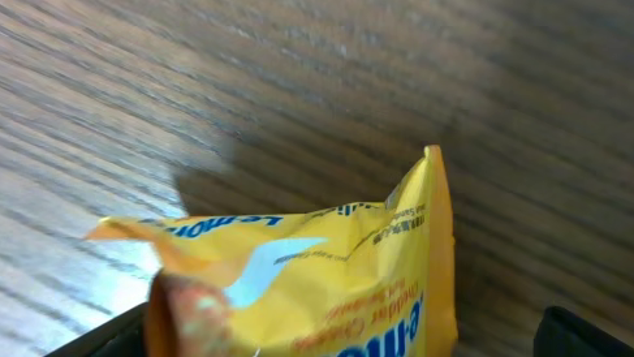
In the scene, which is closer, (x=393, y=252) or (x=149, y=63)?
(x=393, y=252)

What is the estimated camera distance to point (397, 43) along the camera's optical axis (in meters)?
0.098

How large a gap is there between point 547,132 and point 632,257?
0.121 ft

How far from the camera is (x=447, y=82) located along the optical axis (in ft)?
0.320

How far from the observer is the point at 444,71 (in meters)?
0.097

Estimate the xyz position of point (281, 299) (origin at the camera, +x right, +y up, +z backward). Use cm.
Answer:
(-0.6, -1.9, -6.9)

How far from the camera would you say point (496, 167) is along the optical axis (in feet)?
0.319

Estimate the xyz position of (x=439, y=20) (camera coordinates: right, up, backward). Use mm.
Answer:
(29, 37, -96)

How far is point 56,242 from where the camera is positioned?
0.110 m

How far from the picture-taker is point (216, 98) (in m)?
0.103

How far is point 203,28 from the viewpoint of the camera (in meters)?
0.102

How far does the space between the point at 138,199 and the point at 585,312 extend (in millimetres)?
113

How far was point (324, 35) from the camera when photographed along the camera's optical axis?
3.92 inches

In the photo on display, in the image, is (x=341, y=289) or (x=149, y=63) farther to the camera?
(x=149, y=63)

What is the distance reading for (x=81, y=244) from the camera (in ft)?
0.359

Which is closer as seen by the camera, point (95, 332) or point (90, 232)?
point (95, 332)

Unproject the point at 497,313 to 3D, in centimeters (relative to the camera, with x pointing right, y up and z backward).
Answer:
(4.4, -3.3, -10.0)

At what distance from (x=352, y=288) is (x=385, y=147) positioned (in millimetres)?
42

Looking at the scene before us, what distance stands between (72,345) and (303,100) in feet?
0.216

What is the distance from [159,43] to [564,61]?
96 mm

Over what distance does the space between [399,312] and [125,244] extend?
0.072m
